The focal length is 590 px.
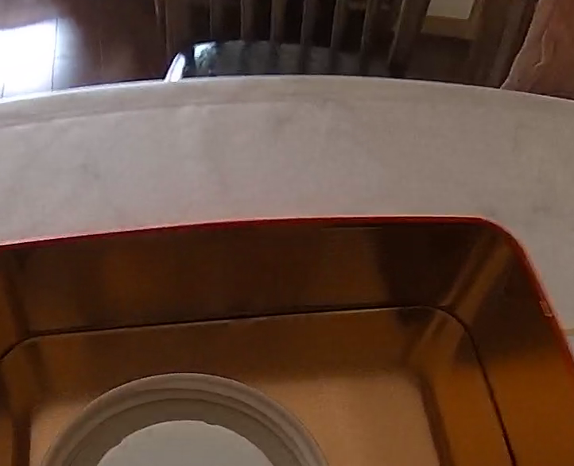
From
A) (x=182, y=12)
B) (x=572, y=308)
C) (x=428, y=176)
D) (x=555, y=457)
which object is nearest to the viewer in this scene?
(x=555, y=457)

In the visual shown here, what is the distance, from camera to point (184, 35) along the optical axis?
3.145ft

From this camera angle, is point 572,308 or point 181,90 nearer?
point 572,308

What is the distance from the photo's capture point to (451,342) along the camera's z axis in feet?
0.766

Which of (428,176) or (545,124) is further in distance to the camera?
(545,124)

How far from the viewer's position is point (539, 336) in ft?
0.628

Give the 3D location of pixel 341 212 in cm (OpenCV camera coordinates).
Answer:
(2.7, -1.0, 29.1)

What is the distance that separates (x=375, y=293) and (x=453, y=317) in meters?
0.037

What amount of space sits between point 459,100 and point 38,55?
1682mm

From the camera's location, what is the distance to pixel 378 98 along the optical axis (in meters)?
0.364

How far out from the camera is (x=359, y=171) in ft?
1.031

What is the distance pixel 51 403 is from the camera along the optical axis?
198 mm

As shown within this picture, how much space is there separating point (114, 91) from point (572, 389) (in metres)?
0.281

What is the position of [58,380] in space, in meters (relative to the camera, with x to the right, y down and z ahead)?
(-0.084, 0.053, 0.202)

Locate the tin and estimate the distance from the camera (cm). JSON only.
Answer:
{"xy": [231, 271], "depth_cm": 20.4}

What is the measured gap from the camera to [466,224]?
20.7 cm

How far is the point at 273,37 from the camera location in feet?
3.376

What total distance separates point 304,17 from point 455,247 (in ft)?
2.870
